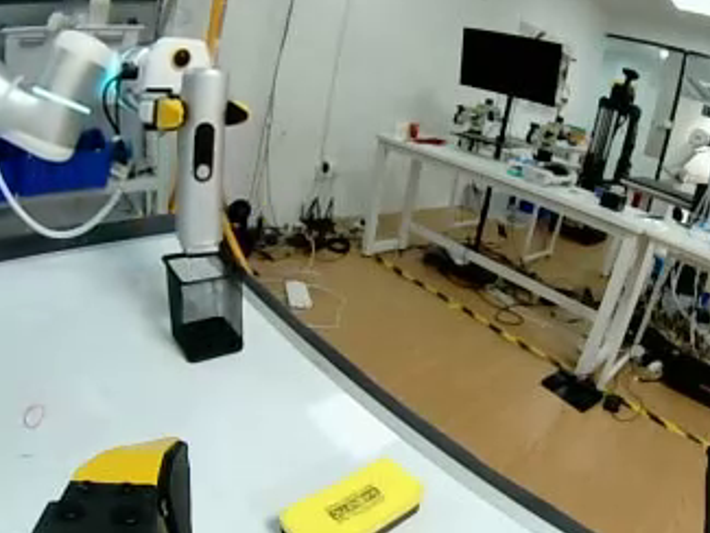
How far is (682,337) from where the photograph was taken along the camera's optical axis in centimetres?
218.1

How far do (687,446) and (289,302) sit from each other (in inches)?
74.23

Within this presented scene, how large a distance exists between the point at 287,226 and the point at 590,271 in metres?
2.228

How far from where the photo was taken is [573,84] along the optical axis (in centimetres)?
464.0

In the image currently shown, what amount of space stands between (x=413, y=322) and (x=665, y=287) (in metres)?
1.707

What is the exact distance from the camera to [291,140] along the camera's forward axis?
2858 mm

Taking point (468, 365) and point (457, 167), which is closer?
point (468, 365)

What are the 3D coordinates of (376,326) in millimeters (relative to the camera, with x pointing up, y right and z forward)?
(-277, 97, 2117)

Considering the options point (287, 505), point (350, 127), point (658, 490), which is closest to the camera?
point (287, 505)

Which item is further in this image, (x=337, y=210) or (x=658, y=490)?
(x=337, y=210)

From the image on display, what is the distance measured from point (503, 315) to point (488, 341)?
314 mm

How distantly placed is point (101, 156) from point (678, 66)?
5870 millimetres

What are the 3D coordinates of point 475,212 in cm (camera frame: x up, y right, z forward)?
(47.9, 106.4, 398.6)

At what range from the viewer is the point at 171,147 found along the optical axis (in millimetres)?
2306

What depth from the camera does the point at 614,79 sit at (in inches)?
193.06

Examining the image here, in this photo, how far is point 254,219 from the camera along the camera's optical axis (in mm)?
2875

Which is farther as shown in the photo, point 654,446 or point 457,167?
point 457,167

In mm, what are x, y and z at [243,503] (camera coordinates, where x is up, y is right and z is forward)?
(-184, -95, 323)

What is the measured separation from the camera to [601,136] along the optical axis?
351.6 cm

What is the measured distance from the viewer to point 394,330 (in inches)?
82.67

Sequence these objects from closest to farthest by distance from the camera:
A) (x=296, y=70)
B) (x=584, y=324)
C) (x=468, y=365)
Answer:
(x=468, y=365)
(x=584, y=324)
(x=296, y=70)

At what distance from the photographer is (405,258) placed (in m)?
2.883

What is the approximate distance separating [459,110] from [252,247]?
164.2cm
